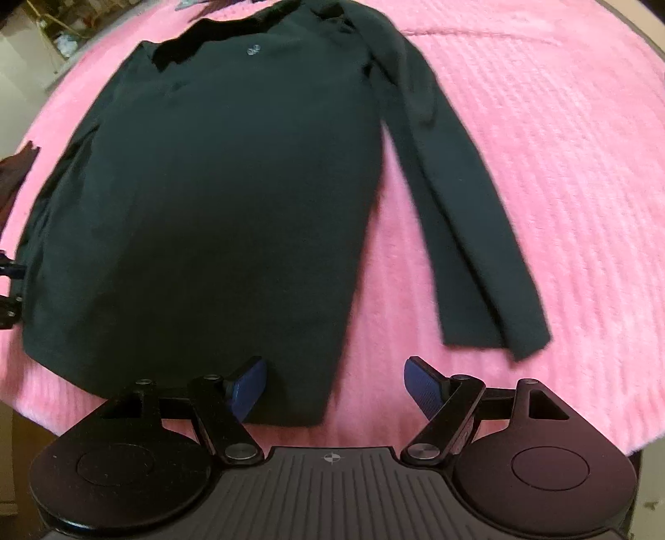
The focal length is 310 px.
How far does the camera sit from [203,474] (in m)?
0.05

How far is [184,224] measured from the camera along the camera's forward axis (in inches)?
7.26

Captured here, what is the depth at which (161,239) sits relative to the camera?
0.18 meters

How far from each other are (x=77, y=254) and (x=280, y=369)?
202 mm

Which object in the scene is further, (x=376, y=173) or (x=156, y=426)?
(x=376, y=173)

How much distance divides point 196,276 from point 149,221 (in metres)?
0.06

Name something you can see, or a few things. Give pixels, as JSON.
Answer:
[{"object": "small pale logo", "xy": [252, 50]}, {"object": "shirt", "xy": [216, 200]}]

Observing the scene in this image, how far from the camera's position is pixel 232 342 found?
16.4cm

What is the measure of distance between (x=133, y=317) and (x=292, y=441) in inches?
5.01

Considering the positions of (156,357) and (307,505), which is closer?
(307,505)

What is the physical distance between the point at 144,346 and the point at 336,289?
0.13 meters

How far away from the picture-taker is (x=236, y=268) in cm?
17.4

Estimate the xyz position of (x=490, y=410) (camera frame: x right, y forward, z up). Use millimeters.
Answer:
(51, 82, -38)

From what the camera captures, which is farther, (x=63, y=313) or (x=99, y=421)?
(x=63, y=313)

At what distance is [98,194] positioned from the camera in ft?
0.70

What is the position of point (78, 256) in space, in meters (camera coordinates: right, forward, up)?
(-0.205, 0.197, 0.026)

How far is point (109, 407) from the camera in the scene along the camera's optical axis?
0.225 feet

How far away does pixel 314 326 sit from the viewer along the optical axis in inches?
6.92
